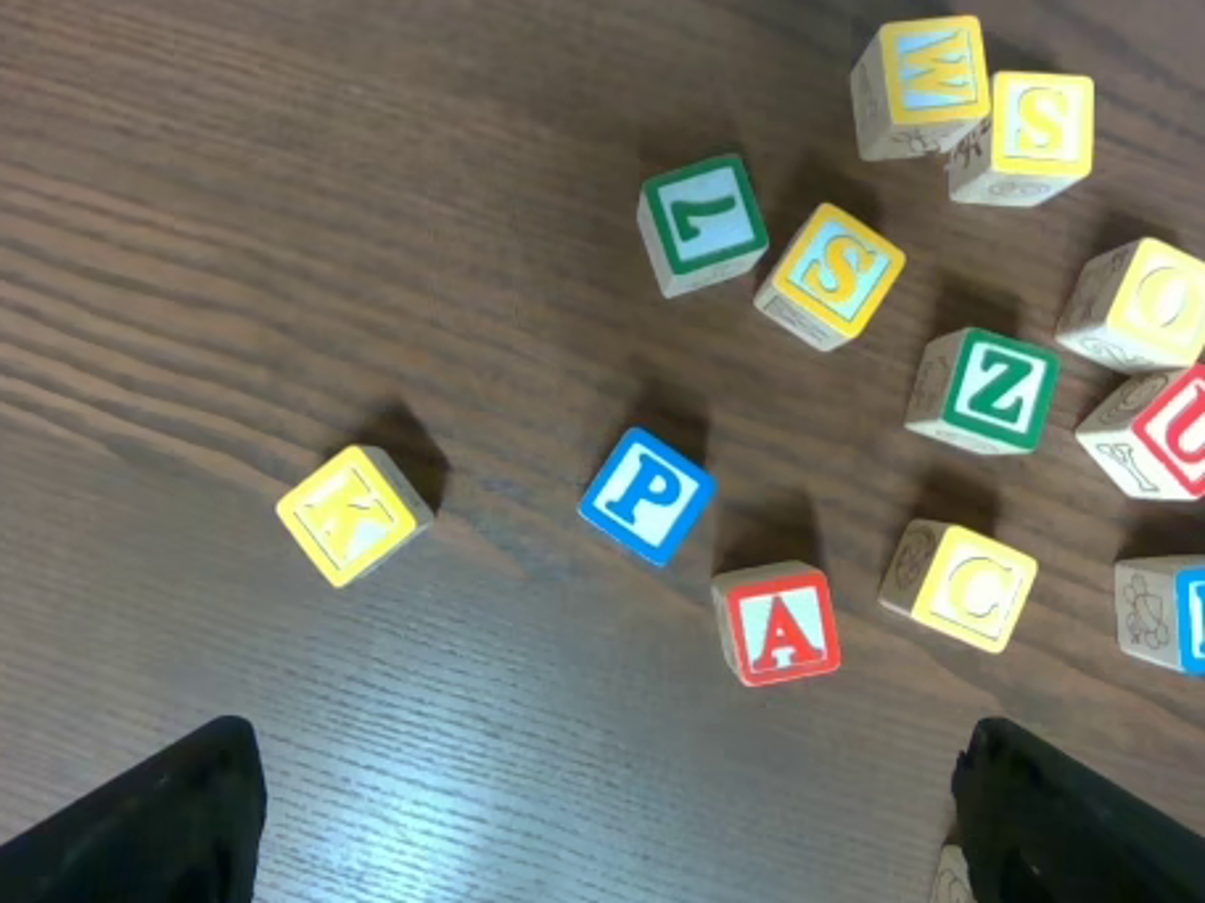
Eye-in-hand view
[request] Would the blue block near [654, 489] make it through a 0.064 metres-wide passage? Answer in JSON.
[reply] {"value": true}
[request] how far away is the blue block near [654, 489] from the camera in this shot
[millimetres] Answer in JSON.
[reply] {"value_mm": 245}
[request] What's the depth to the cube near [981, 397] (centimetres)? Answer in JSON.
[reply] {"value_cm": 24.8}
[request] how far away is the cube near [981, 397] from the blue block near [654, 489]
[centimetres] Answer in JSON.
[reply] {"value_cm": 9.9}
